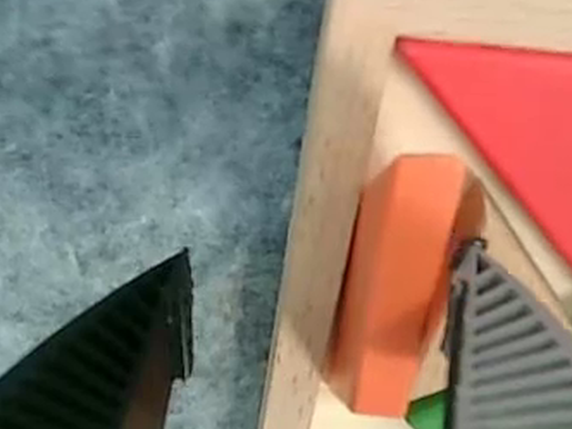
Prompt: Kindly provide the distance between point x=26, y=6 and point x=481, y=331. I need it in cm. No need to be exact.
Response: Approximately 8 cm.

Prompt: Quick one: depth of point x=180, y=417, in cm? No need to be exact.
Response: Approximately 17 cm.

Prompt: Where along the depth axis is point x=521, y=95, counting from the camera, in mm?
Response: Approximately 110 mm.

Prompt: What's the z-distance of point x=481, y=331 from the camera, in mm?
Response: Approximately 106 mm.

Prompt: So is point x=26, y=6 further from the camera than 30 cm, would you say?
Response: Nope.

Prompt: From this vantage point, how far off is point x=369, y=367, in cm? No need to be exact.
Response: Approximately 13 cm.

